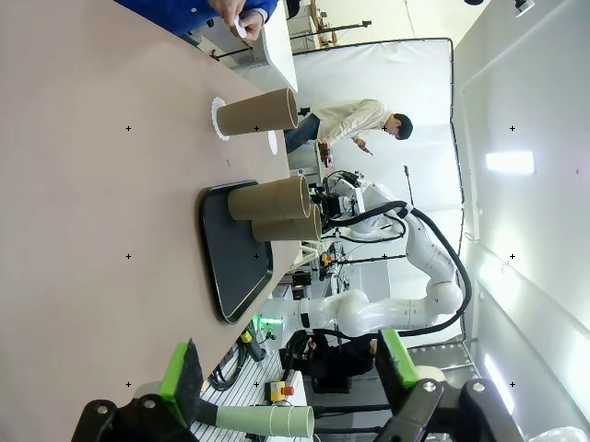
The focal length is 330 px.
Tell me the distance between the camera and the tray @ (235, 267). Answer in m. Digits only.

0.68

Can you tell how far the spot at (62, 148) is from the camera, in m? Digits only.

0.28

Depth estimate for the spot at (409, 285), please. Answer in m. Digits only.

3.58

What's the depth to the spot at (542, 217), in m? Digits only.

2.23

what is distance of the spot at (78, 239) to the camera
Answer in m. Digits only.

0.30

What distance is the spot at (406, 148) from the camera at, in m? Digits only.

3.25

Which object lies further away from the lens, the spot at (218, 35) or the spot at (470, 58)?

spot at (470, 58)

